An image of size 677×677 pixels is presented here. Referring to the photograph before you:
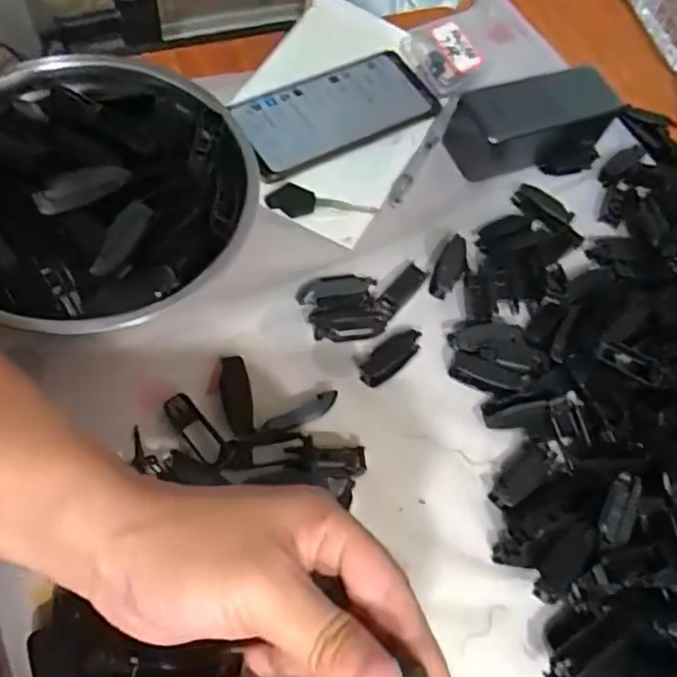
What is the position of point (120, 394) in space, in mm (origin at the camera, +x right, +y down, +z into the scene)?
(-132, 34, 357)

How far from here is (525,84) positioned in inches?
17.97

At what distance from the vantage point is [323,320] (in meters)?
0.396

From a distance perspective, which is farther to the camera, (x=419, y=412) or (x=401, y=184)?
(x=401, y=184)

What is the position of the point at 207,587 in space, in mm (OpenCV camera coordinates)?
(-40, 77, 182)

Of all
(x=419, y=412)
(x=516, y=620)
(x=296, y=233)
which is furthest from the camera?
(x=296, y=233)

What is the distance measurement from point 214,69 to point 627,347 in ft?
1.265

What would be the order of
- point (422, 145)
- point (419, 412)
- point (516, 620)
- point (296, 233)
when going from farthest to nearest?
1. point (422, 145)
2. point (296, 233)
3. point (419, 412)
4. point (516, 620)

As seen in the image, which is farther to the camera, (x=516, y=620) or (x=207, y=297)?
(x=207, y=297)

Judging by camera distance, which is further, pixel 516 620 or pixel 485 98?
pixel 485 98

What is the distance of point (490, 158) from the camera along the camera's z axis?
465mm

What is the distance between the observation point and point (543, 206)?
459 millimetres

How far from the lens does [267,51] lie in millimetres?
490

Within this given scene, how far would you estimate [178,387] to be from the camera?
36.6 centimetres

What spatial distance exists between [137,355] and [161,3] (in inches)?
51.48

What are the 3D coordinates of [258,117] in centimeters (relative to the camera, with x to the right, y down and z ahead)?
(-6.2, -17.1, 45.7)

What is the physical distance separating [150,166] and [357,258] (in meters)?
0.148

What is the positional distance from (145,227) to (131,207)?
13 millimetres

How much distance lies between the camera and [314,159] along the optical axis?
17.75 inches

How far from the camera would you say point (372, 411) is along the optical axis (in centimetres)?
38.2

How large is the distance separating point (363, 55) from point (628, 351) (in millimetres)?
317

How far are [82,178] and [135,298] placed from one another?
0.255 ft

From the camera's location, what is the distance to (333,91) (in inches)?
18.66
